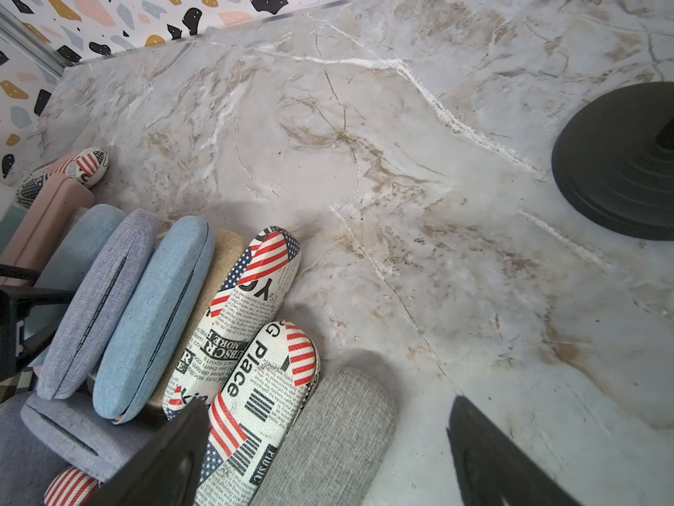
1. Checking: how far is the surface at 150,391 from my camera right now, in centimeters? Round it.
Roughly 22 centimeters
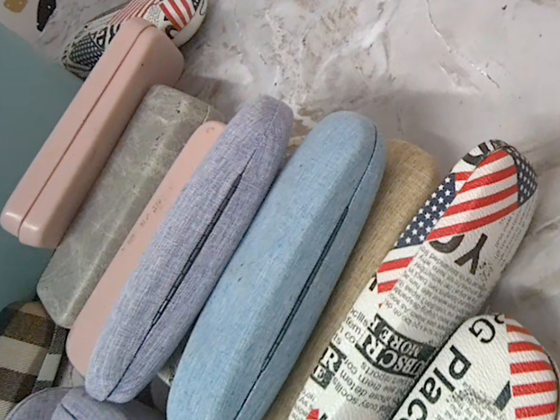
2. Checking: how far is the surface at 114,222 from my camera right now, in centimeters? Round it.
Roughly 43 centimeters
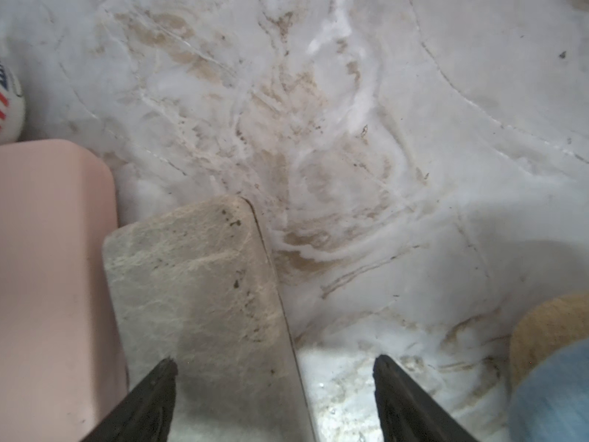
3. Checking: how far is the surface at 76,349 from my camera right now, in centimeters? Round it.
Roughly 9 centimeters
